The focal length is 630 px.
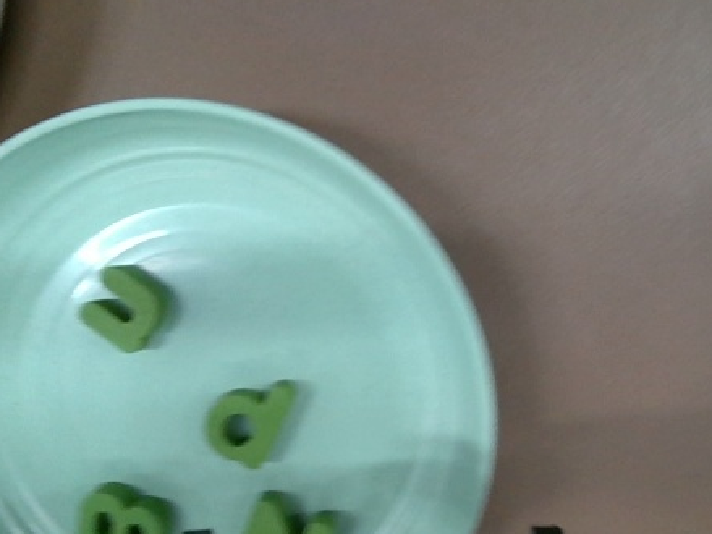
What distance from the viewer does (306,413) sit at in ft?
0.70

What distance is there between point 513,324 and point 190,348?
0.11 metres

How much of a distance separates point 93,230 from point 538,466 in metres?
0.17

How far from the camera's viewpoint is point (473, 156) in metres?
0.20

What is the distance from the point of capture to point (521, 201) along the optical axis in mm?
204

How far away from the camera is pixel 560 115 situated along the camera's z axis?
0.20m

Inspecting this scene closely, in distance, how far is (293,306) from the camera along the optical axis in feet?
0.69

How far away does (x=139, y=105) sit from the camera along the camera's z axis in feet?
0.62

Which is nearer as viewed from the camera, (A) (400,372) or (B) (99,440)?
(A) (400,372)

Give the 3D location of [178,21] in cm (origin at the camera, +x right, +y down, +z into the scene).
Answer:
(-5.7, -7.9, 21.6)

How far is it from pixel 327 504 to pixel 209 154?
123mm

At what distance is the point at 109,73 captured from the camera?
0.22m

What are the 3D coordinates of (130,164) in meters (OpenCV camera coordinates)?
(-0.071, -0.032, 0.207)

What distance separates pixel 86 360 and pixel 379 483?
111mm

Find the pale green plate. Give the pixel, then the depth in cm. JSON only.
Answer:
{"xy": [363, 298], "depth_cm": 20.6}

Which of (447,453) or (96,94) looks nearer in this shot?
(447,453)

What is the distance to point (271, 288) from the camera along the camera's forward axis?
21.2cm
